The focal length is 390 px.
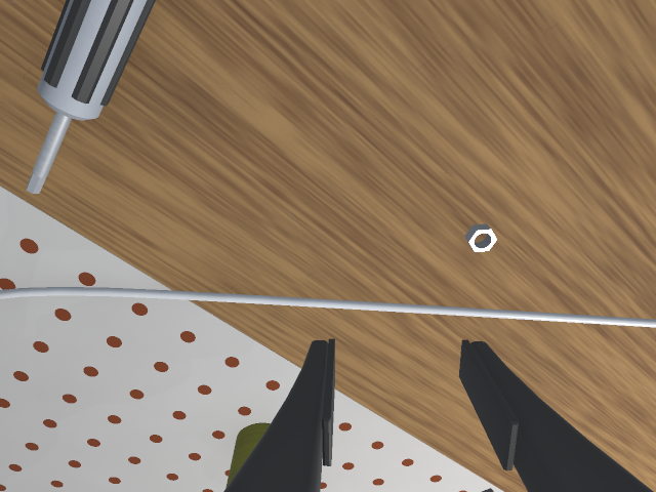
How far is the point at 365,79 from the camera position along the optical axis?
0.561ft

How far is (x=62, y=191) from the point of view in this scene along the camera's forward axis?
0.193 m

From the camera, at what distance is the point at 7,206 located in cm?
19.6

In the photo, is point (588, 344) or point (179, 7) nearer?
point (179, 7)

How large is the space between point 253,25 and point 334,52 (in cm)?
3.5

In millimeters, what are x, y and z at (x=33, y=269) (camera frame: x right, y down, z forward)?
(-162, 13, 213)

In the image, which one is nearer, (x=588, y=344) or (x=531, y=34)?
(x=531, y=34)

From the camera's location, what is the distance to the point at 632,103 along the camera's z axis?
177 mm

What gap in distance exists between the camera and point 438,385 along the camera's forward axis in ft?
0.854

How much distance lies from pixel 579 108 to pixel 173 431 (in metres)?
0.314

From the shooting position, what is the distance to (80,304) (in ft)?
0.737

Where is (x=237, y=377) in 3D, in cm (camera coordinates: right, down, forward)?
(-5.9, 8.6, 25.3)

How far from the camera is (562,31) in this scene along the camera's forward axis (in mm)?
163

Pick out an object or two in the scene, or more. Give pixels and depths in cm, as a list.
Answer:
- screwdriver (85, 67): 14.6 cm
- nut (485, 242): 20.7 cm

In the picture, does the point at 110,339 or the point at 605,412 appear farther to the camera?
the point at 605,412

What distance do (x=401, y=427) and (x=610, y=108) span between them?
0.233 metres

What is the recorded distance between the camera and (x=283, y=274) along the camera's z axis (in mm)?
217

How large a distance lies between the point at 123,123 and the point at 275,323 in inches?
5.21
